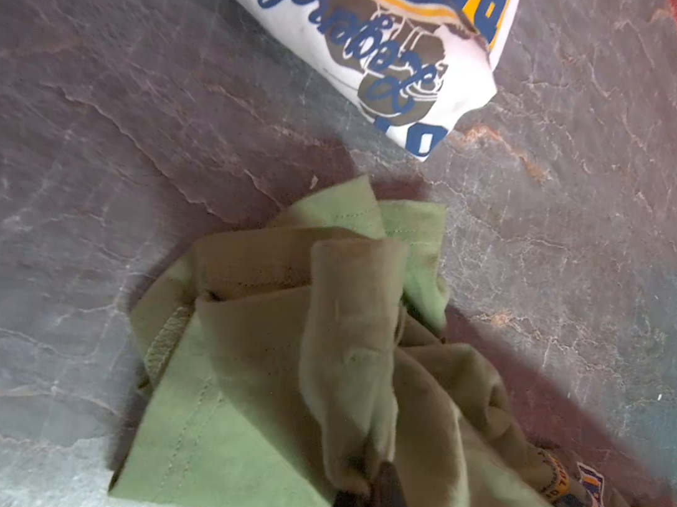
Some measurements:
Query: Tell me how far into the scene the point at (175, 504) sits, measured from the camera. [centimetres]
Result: ~17.1 cm
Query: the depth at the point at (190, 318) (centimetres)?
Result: ~16.5 cm
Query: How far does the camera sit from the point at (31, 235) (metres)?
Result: ~0.148 m
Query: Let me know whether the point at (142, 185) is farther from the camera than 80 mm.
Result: Yes
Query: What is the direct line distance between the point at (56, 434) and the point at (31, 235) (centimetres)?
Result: ~6.5 cm
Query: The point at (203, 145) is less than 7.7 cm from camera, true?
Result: No
